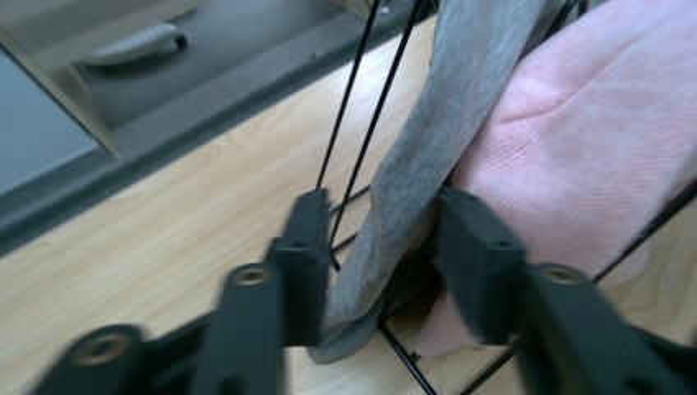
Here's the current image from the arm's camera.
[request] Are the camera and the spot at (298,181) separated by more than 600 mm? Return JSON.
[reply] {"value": false}
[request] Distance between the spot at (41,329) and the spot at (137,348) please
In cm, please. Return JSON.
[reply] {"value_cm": 29.2}
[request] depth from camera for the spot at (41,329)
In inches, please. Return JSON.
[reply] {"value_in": 10.3}
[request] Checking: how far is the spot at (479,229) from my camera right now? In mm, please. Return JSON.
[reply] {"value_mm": 79}
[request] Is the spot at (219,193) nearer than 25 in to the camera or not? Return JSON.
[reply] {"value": true}
